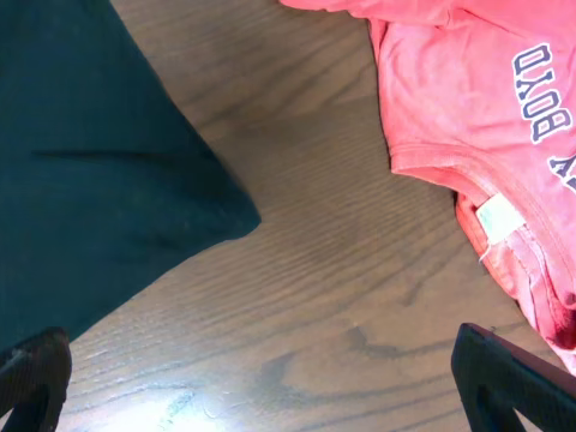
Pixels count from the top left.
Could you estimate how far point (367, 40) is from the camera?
Roughly 360 mm from the viewpoint.
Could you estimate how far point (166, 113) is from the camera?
Roughly 314 mm from the viewpoint.
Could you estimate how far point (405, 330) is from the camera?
Roughly 316 mm from the viewpoint.
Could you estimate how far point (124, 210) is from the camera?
Roughly 293 mm from the viewpoint.
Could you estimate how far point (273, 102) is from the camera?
Roughly 332 mm from the viewpoint.
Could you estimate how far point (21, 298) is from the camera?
Roughly 269 mm from the viewpoint.
